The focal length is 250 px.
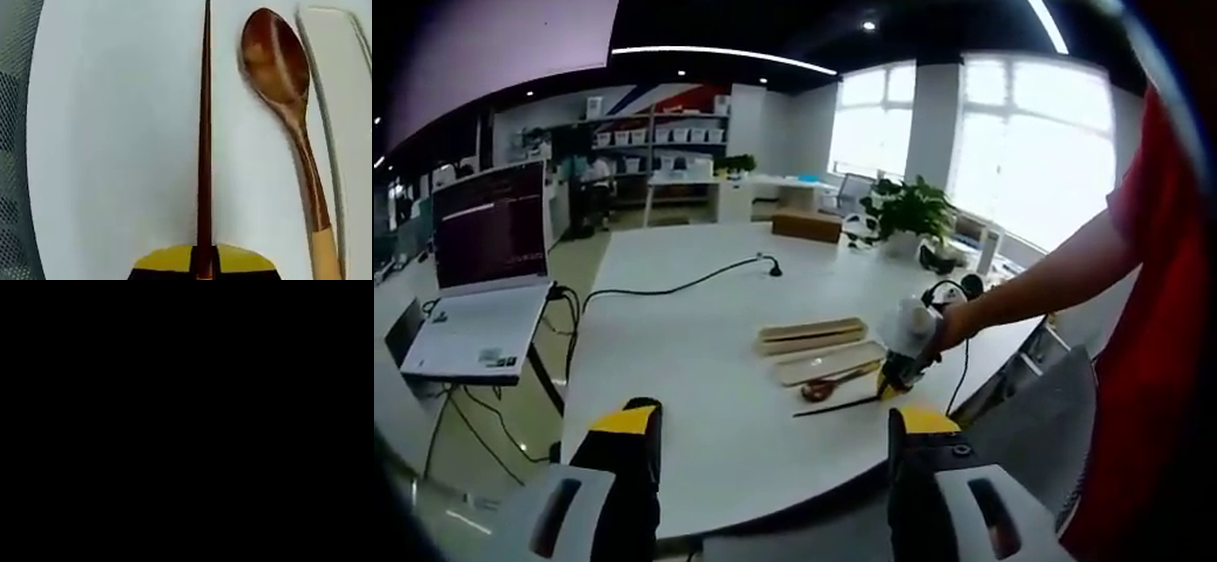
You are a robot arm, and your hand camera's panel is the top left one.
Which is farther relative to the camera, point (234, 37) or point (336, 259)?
point (234, 37)

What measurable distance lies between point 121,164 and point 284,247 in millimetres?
104

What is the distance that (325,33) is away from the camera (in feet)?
0.477

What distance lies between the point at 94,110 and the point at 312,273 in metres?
0.164

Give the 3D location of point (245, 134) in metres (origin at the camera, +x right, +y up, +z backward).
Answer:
(0.033, 0.003, -0.136)

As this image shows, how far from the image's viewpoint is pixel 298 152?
13.2 centimetres

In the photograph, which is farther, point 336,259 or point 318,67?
point 318,67

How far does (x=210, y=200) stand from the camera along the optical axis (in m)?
0.125

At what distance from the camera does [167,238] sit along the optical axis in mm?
127

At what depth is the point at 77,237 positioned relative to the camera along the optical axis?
0.128 m

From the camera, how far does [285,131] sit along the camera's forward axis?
5.32 inches

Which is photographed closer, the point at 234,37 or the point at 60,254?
the point at 60,254

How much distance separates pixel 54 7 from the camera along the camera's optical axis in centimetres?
15.9

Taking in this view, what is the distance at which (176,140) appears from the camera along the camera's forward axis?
0.448ft

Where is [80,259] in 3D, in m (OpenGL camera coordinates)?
(-0.063, -0.071, -0.126)

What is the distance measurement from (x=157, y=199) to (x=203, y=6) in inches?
5.03

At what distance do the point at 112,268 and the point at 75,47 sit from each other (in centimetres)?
14.3

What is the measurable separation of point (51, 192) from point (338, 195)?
17.4cm

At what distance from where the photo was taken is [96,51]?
0.149 m

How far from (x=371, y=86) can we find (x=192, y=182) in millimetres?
141

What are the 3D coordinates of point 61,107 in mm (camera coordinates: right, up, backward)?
(-79, 20, -143)
